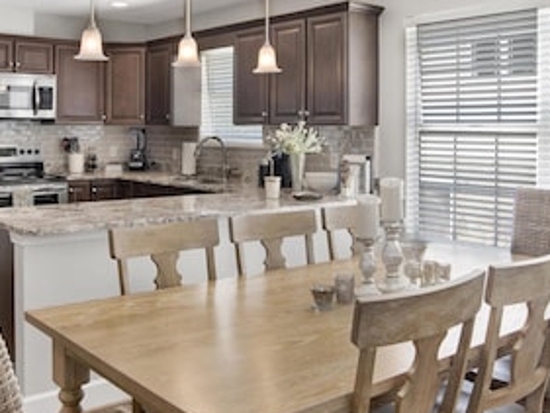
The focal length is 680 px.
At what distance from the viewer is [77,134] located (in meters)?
6.79

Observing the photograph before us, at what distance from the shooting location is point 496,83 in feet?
13.9

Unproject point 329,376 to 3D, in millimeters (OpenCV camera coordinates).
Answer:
(129, 409, 1718)

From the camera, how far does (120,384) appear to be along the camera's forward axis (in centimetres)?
173

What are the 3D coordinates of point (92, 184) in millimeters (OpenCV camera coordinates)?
(-1711, -207, 6259)

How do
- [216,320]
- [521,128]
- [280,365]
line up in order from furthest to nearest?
[521,128] > [216,320] > [280,365]

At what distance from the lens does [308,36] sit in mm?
4854

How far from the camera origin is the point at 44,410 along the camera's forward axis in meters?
3.27

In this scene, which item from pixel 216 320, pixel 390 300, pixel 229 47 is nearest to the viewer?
pixel 390 300

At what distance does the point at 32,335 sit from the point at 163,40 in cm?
400

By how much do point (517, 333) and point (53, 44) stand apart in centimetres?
534

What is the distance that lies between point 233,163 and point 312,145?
1.61 m

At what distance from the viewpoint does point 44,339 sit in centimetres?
327

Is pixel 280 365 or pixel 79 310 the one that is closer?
pixel 280 365

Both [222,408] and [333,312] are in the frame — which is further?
[333,312]

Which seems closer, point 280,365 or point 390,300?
point 390,300

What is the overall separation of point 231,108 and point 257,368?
4.48 meters

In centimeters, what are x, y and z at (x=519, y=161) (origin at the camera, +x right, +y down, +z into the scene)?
(146, -28, 417)

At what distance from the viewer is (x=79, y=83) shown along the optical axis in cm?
644

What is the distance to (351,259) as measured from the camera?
320 cm

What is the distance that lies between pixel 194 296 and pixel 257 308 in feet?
0.85

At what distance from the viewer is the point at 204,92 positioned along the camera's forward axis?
6.37 m

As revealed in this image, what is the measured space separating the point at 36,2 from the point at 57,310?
14.8 feet
